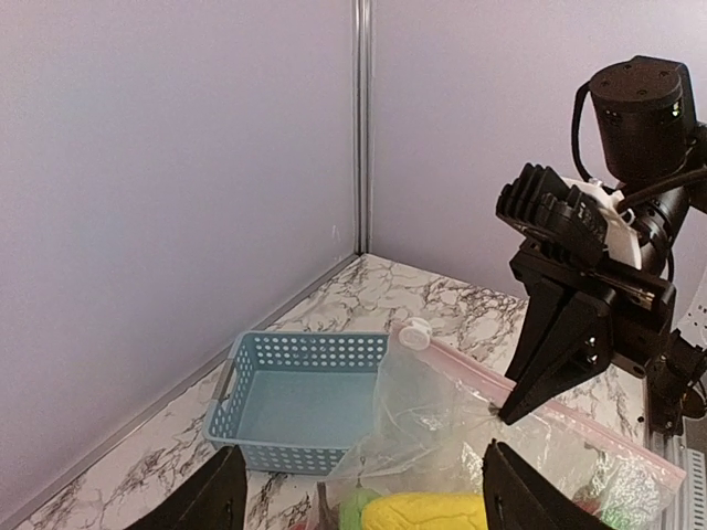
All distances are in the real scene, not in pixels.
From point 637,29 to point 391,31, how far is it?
1.692ft

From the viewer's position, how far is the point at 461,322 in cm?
71.7

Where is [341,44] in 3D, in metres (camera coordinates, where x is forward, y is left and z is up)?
(0.714, 0.040, 0.499)

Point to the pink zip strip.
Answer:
(586, 422)

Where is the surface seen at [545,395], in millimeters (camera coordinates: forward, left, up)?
(178, -100, -67)

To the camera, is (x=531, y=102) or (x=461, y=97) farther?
(x=461, y=97)

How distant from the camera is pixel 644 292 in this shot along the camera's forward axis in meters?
0.151

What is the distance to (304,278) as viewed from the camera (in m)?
0.835

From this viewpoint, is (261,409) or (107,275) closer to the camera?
(107,275)

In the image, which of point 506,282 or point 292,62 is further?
point 506,282

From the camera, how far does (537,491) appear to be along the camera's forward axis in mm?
64

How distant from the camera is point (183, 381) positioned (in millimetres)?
578

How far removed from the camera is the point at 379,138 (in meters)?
0.855

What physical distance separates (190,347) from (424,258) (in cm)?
59.4

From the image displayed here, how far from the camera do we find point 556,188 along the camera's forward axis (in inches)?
5.03

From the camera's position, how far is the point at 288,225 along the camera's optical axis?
29.34 inches

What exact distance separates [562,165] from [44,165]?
0.851 m

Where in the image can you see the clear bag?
[442,409]

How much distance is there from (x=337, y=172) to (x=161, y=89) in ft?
1.537
